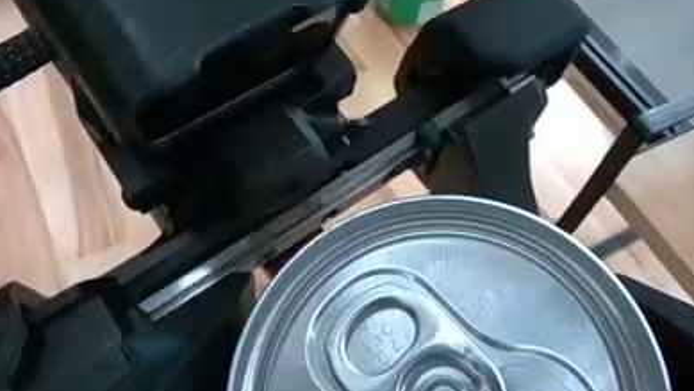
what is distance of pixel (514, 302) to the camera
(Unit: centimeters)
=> Roughly 7.7 cm.
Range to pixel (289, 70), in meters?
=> About 0.114 m.
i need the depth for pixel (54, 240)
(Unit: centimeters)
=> Estimated at 37.6 cm.
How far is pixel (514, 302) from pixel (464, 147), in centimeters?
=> Straight line: 6.8 cm.
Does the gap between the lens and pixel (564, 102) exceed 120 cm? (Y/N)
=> N
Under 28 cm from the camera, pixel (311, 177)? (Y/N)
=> Y
